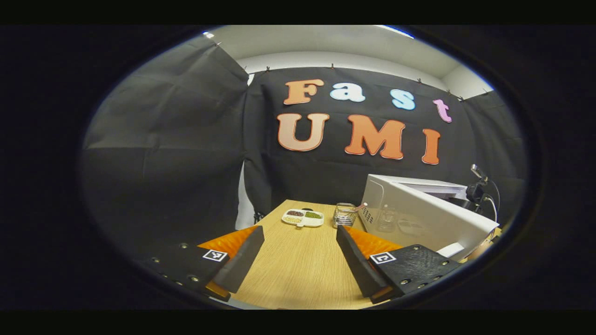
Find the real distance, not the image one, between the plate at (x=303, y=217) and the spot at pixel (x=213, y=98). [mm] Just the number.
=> 862
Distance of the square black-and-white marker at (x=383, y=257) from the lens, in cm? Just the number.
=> 6.7
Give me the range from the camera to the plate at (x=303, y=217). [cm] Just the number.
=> 60.0
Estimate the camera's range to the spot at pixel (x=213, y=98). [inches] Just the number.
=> 26.0
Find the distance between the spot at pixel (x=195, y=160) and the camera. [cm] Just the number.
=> 59.0
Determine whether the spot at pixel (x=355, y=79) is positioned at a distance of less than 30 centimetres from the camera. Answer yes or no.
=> No.
